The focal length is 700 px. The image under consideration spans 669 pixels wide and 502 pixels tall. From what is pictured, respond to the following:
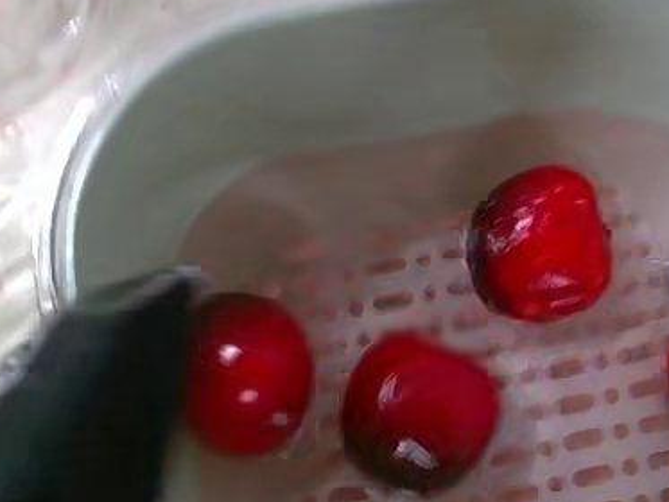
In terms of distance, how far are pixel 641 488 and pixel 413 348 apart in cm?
5.5

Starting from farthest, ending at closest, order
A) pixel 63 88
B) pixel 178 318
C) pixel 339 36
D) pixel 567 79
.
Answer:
pixel 63 88
pixel 567 79
pixel 339 36
pixel 178 318

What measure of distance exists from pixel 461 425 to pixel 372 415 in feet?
0.059

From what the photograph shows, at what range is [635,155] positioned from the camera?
0.504 feet

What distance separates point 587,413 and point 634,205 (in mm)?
48

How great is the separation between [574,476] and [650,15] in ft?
0.304

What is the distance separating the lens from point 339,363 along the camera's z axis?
0.155 metres

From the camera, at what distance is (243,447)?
13.0 cm

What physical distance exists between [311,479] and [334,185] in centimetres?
6.4

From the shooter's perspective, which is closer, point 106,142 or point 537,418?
point 106,142

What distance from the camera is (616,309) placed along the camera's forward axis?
15.3 cm

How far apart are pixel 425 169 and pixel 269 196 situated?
3.6cm

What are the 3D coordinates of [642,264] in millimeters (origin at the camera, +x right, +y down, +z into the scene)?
(70, 3, 155)

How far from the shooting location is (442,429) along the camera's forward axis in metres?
0.140

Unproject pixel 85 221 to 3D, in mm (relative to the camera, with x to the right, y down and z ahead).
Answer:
(-36, -4, 105)

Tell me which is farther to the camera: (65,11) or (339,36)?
(65,11)

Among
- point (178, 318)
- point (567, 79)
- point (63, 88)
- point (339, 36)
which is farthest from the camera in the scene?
point (63, 88)

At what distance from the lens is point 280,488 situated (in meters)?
0.149

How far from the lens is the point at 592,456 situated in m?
0.146

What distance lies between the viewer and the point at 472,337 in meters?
0.155

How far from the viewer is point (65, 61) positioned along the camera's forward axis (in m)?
0.182

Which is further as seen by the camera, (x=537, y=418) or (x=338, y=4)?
(x=537, y=418)

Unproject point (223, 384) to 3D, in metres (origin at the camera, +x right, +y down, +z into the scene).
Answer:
(-0.019, 0.023, 0.125)
